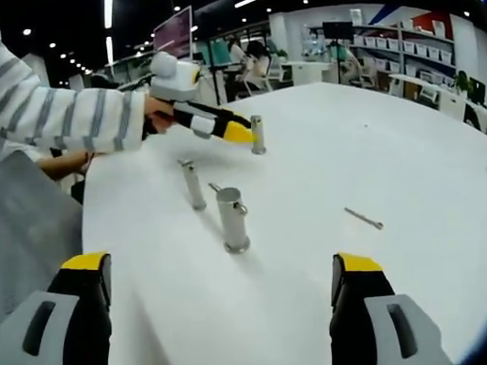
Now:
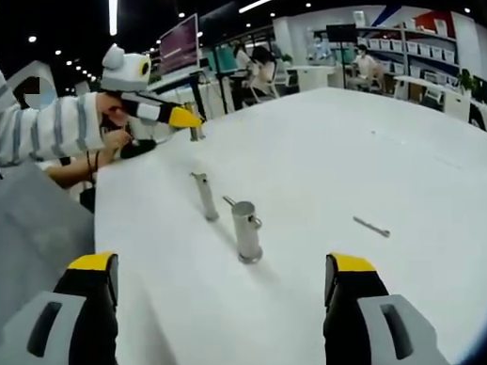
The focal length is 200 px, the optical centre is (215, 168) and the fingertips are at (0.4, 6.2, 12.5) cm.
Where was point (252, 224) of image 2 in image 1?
[237, 210]
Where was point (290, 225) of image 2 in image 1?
[279, 215]
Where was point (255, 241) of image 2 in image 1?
[242, 230]
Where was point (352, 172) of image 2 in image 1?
[343, 164]
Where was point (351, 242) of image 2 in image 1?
[342, 234]
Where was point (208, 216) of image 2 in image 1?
[195, 205]
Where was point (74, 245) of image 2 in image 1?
[62, 237]
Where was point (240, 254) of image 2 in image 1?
[226, 244]
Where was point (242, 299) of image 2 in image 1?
[228, 290]
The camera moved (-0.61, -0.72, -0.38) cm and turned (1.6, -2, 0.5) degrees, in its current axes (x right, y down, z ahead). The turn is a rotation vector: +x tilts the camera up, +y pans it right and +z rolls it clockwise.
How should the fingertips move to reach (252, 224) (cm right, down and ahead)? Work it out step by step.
Same point in image 1: (237, 210)
Lens distortion: small
Corrected for the turn = (237, 210) rotated by (-1.6, 2, -0.5) degrees = (245, 216)
Shift in y = 216 - 224 = -8 px, too small to triangulate
Estimated depth ≈ 15.2 cm
Right of the camera ≈ 2.9 cm
Down from the camera ≈ 4.4 cm
Offset = (right, down, depth) - fingertips = (2.9, 4.4, 15.2) - (0.4, 6.2, 12.5) = (2.5, -1.8, 2.7) cm
Is that point where the fingertips would close? no
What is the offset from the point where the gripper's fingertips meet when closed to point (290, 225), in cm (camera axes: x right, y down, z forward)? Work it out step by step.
Same point in image 1: (279, 215)
Lens distortion: small
Corrected for the turn = (279, 215) rotated by (-1.6, 2, -0.5) degrees = (288, 221)
Shift in y = 221 - 225 = -4 px, too small to triangulate
Estimated depth ≈ 20.9 cm
Right of the camera ≈ 8.4 cm
Down from the camera ≈ 6.4 cm
Offset = (right, down, depth) - fingertips = (8.4, 6.4, 20.9) - (0.4, 6.2, 12.5) = (8.0, 0.2, 8.4) cm
Is that point where the fingertips would close? no
